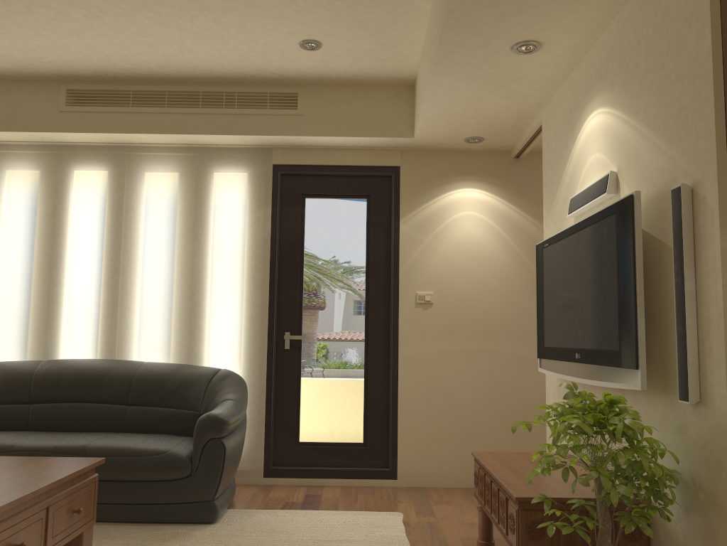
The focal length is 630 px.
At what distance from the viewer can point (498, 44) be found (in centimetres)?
320

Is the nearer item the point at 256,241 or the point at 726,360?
the point at 726,360

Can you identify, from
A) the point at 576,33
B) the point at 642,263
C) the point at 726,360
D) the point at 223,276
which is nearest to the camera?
the point at 726,360

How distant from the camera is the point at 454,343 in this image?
4.85m

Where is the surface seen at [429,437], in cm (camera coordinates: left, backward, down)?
(-50, -478, 125)

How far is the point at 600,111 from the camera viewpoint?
10.1 ft

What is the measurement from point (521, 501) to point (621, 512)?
0.41m

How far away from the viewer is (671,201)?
2.28 m

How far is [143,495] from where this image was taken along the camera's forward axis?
371 centimetres

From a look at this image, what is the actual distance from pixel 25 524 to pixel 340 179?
3.26 m

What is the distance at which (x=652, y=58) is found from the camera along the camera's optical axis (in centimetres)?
254

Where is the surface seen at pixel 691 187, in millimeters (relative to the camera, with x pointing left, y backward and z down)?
(-1150, -2211, -300)

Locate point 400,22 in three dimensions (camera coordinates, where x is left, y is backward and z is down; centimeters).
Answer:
(-22, -379, -151)

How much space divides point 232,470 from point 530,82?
299cm

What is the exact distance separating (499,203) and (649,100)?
2415 mm

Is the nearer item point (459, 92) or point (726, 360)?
point (726, 360)

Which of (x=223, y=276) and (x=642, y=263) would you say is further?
(x=223, y=276)

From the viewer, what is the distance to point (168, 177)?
4963 mm

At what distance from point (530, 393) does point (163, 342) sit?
2.84 m

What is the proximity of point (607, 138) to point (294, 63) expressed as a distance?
2.31 meters

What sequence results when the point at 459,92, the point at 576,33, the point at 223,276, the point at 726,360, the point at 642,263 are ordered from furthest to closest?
the point at 223,276, the point at 459,92, the point at 576,33, the point at 642,263, the point at 726,360

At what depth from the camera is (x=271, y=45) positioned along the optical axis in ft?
13.5

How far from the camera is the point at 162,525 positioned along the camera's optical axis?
3687 mm
